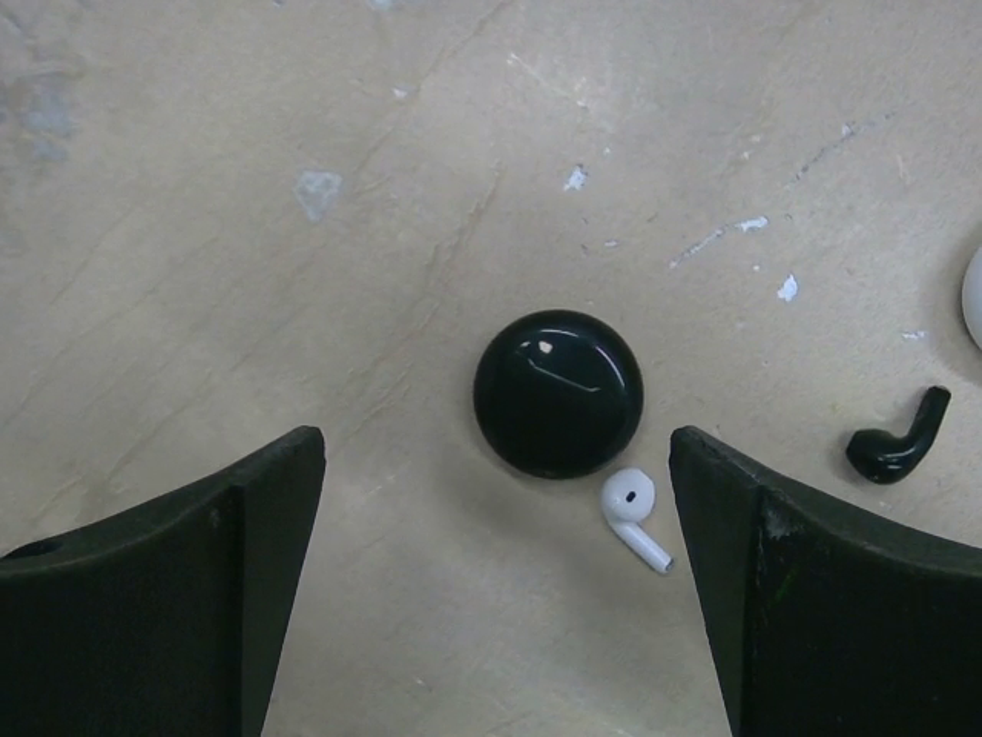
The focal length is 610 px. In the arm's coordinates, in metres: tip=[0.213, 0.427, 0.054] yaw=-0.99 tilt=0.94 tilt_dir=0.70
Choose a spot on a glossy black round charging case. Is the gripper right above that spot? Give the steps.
Glossy black round charging case: pixel (556, 393)
Spot straight below the gripper: (510, 435)
Gap right in the image ≈ 0.014 m
Gap up in the image ≈ 0.011 m
Image right, in the arm's axes = (cos(yaw), sin(yaw)) = (cos(-0.99), sin(-0.99)) = (0.549, -0.836)
Image up, in the arm's axes = (-sin(yaw), cos(yaw)) = (0.836, 0.549)
Move = gap right × image right + gap up × image up = 0.014 × (0.549, -0.836) + 0.011 × (0.836, 0.549) = (0.017, -0.006) m
New position = tip + move = (0.213, 0.427) + (0.017, -0.006) = (0.230, 0.421) m
Length of the move = √(0.017² + (-0.006)²) = 0.018 m
Lined up (within 0.02 m)? 0.018 < 0.02, so yes
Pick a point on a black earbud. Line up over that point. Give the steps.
Black earbud: pixel (898, 442)
Spot straight below the gripper: (510, 435)
Gap right in the image ≈ 0.105 m
Gap up in the image ≈ -0.003 m
Image right, in the arm's axes = (cos(yaw), sin(yaw)) = (cos(-0.99), sin(-0.99)) = (0.549, -0.836)
Image up, in the arm's axes = (-sin(yaw), cos(yaw)) = (0.836, 0.549)
Move = gap right × image right + gap up × image up = 0.105 × (0.549, -0.836) + (-0.003) × (0.836, 0.549) = (0.055, -0.089) m
New position = tip + move = (0.213, 0.427) + (0.055, -0.089) = (0.268, 0.338) m
Length of the move = √(0.055² + (-0.089)²) = 0.105 m
Already lined up (within 0.02 m)? 0.105 ≥ 0.02, so no
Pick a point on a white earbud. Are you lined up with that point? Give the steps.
White earbud: pixel (632, 515)
Spot straight below the gripper: (510, 435)
Gap right in the image ≈ 0.034 m
Gap up in the image ≈ -0.023 m
Image right, in the arm's axes = (cos(yaw), sin(yaw)) = (cos(-0.99), sin(-0.99)) = (0.549, -0.836)
Image up, in the arm's axes = (-sin(yaw), cos(yaw)) = (0.836, 0.549)
Move = gap right × image right + gap up × image up = 0.034 × (0.549, -0.836) + (-0.023) × (0.836, 0.549) = (-0.001, -0.041) m
New position = tip + move = (0.213, 0.427) + (-0.001, -0.041) = (0.212, 0.386) m
Length of the move = √((-0.001)² + (-0.041)²) = 0.041 m
Lined up (within 0.02 m)? 0.041 ≥ 0.02, so no
